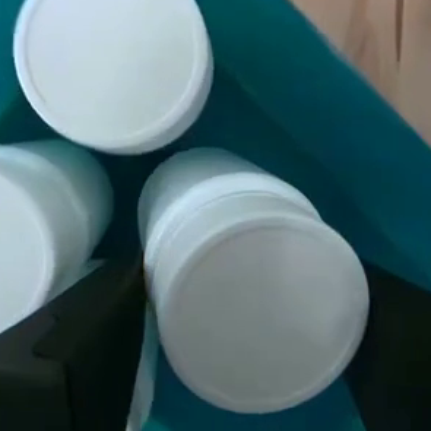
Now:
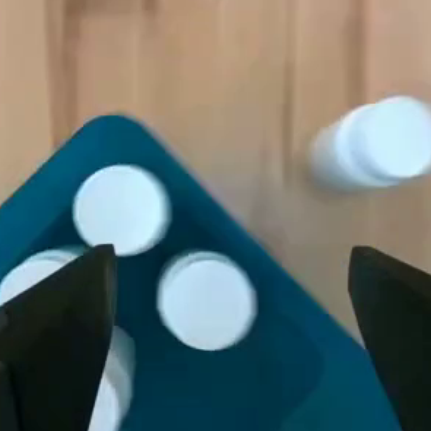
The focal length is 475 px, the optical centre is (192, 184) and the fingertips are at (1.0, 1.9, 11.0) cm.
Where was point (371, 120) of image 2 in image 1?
out of view
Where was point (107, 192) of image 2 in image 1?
[82, 18]
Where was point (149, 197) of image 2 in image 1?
[177, 27]
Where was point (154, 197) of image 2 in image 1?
[185, 27]
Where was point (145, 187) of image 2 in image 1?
[166, 2]
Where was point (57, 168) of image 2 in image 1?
out of view
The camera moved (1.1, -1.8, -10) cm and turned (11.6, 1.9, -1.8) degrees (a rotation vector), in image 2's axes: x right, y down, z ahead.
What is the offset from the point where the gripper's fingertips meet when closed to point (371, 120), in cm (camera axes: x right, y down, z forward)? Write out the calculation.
In image 1: out of view, so can't triangulate
Depth ≈ 20.0 cm
Right of the camera = (x − centre x) × depth / focal length = (371 − 192) × 20.0 / 475 = 7.5 cm
Down from the camera = (y − centre y) × depth / focal length = (120 − 184) × 20.0 / 475 = -2.7 cm
From the fingertips = (right, down, depth) − fingertips = (7.5, -2.7, 20.0) − (1.0, 1.9, 11.0) = (6.5, -4.6, 9.0) cm
Would closing now pinch that exact spot? no
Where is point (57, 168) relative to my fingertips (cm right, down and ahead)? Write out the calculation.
In image 1: out of view, so can't triangulate
Depth ≈ 19.6 cm
Right of the camera = (x − centre x) × depth / focal length = (57 − 192) × 19.6 / 475 = -5.6 cm
Down from the camera = (y − centre y) × depth / focal length = (168 − 184) × 19.6 / 475 = -0.7 cm
From the fingertips = (right, down, depth) − fingertips = (-5.6, -0.7, 19.6) − (1.0, 1.9, 11.0) = (-6.6, -2.6, 8.6) cm
Would closing now pinch that exact spot? no
